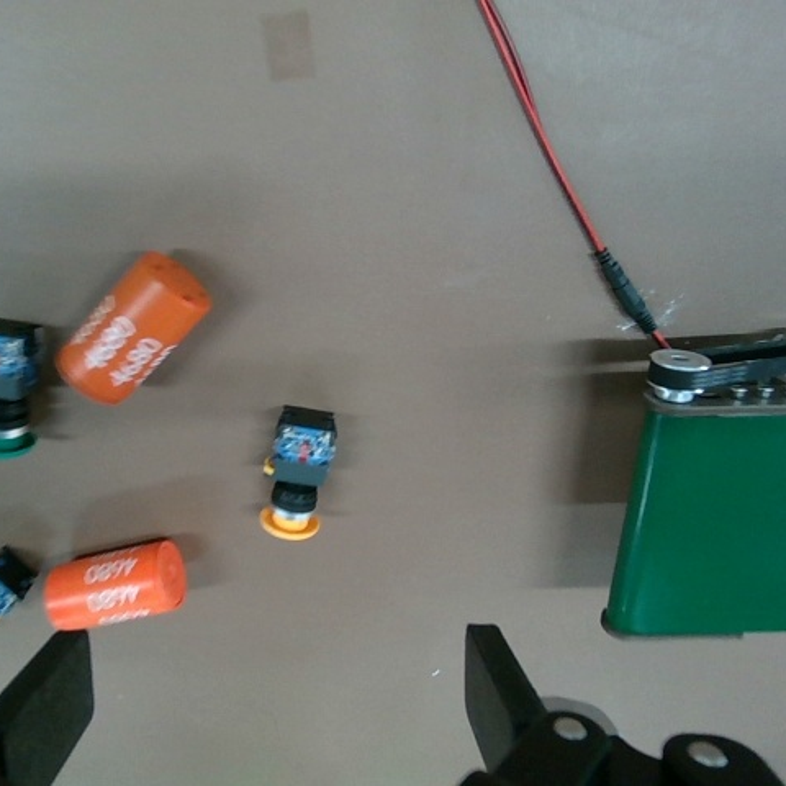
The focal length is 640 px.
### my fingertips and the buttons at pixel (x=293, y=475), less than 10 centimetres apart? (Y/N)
N

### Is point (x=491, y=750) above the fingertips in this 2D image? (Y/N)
N

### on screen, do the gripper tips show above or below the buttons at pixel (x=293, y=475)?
below

